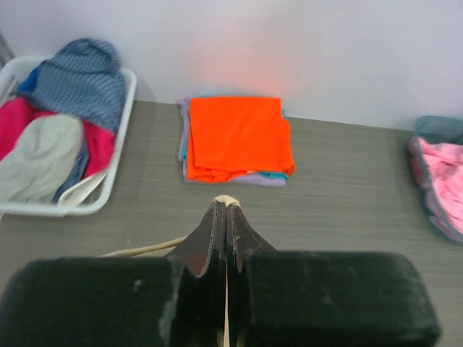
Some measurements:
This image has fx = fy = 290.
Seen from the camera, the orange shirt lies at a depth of 65 cm.
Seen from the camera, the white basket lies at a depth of 45 cm.
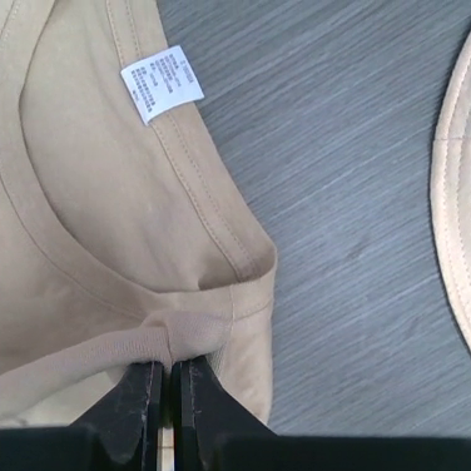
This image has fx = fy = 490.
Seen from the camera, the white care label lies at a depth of 24 cm.
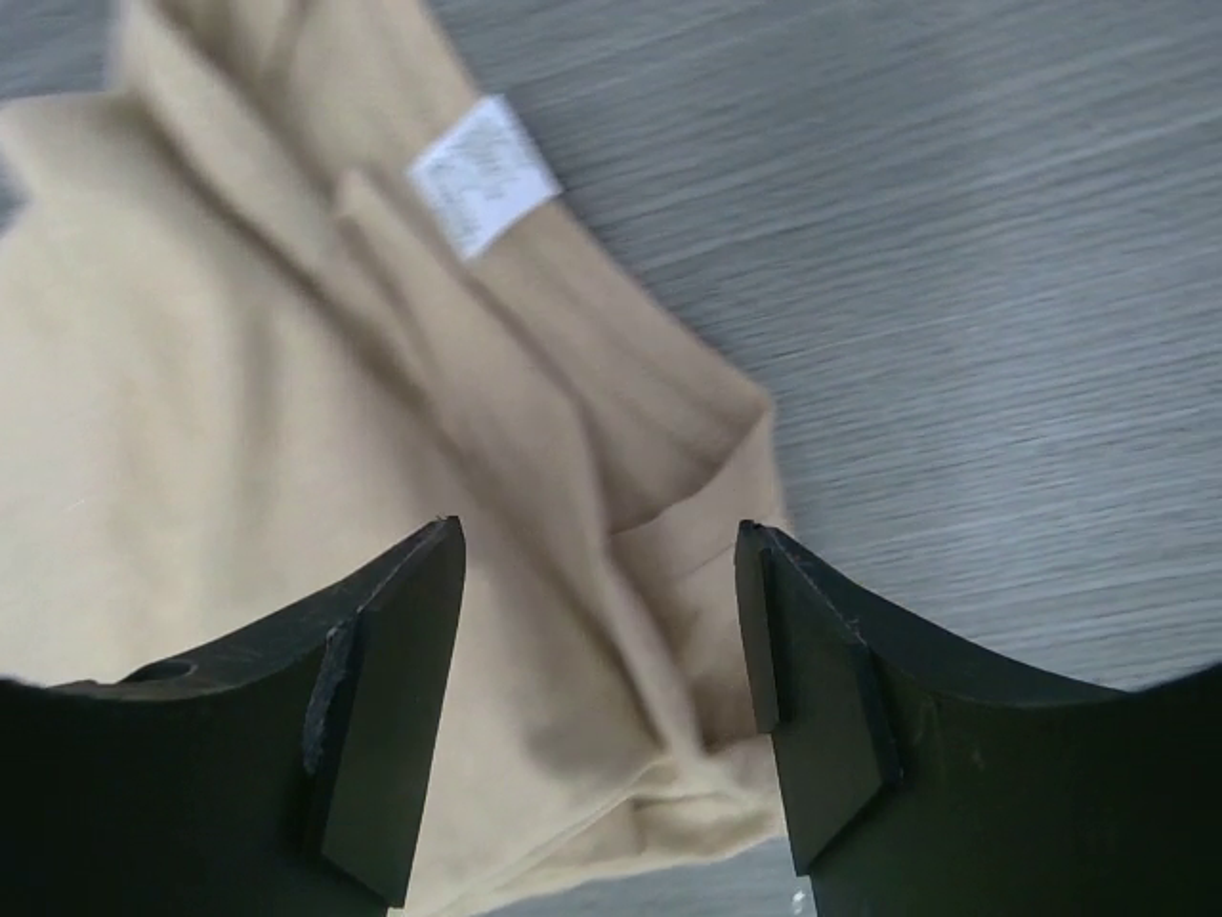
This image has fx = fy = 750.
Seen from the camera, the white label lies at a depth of 19 cm.
